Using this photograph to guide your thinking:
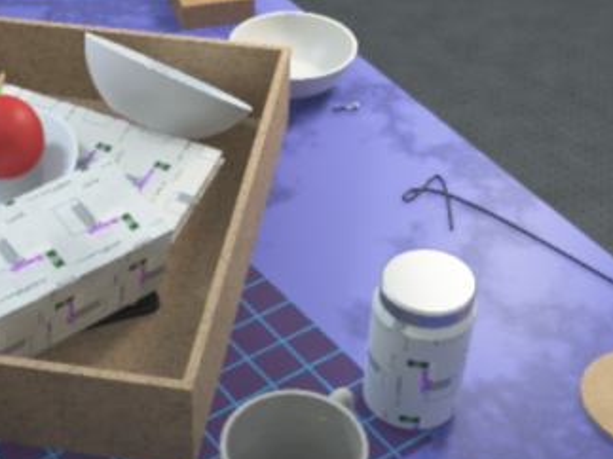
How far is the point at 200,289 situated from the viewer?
859 mm

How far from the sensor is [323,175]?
3.213ft

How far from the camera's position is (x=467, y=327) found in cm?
71.7

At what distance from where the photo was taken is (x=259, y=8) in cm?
119.3

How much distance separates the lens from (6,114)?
837 millimetres

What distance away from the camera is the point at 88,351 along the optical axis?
0.804m

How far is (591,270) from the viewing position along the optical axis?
89.8 centimetres

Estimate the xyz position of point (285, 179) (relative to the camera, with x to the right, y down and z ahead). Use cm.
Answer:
(-1.8, -4.2, 97.3)

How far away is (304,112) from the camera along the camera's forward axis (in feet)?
3.446

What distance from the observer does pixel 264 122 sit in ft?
2.964
